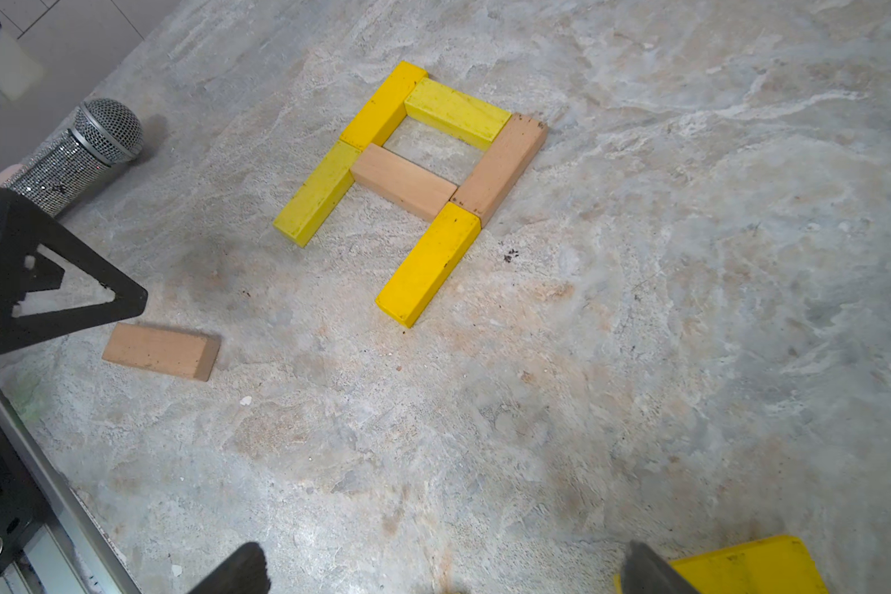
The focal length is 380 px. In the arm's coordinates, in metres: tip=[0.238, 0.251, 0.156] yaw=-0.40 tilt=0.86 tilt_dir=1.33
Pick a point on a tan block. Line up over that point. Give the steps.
Tan block: pixel (504, 161)
Where the gripper would land: (481, 528)
Gap right in the image ≈ 0.028 m
Gap up in the image ≈ 0.238 m
Image right, in the arm's axes = (cos(yaw), sin(yaw)) = (cos(-0.40), sin(-0.40)) = (0.921, -0.389)
Image up, in the arm's axes = (-sin(yaw), cos(yaw)) = (0.389, 0.921)
Move = gap right × image right + gap up × image up = 0.028 × (0.921, -0.389) + 0.238 × (0.389, 0.921) = (0.118, 0.208) m
New position = tip + move = (0.238, 0.251) + (0.118, 0.208) = (0.356, 0.459) m
Distance to move = √(0.118² + 0.208²) = 0.239 m
Lined up before moving (within 0.02 m)? 0.239 ≥ 0.02, so no
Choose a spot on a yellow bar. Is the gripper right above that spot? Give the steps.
Yellow bar: pixel (324, 189)
Where the gripper would land: (481, 528)
Gap right in the image ≈ -0.119 m
Gap up in the image ≈ 0.236 m
Image right, in the arm's axes = (cos(yaw), sin(yaw)) = (cos(-0.40), sin(-0.40)) = (0.921, -0.389)
Image up, in the arm's axes = (-sin(yaw), cos(yaw)) = (0.389, 0.921)
Move = gap right × image right + gap up × image up = -0.119 × (0.921, -0.389) + 0.236 × (0.389, 0.921) = (-0.018, 0.264) m
New position = tip + move = (0.238, 0.251) + (-0.018, 0.264) = (0.220, 0.515) m
Distance to move = √((-0.018)² + 0.264²) = 0.265 m
Lined up (within 0.02 m)? 0.265 ≥ 0.02, so no
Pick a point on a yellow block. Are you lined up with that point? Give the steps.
Yellow block: pixel (421, 273)
Where the gripper would land: (481, 528)
Gap right in the image ≈ -0.036 m
Gap up in the image ≈ 0.154 m
Image right, in the arm's axes = (cos(yaw), sin(yaw)) = (cos(-0.40), sin(-0.40)) = (0.921, -0.389)
Image up, in the arm's axes = (-sin(yaw), cos(yaw)) = (0.389, 0.921)
Move = gap right × image right + gap up × image up = -0.036 × (0.921, -0.389) + 0.154 × (0.389, 0.921) = (0.027, 0.156) m
New position = tip + move = (0.238, 0.251) + (0.027, 0.156) = (0.265, 0.407) m
Distance to move = √(0.027² + 0.156²) = 0.158 m
Lined up (within 0.02 m)? 0.158 ≥ 0.02, so no
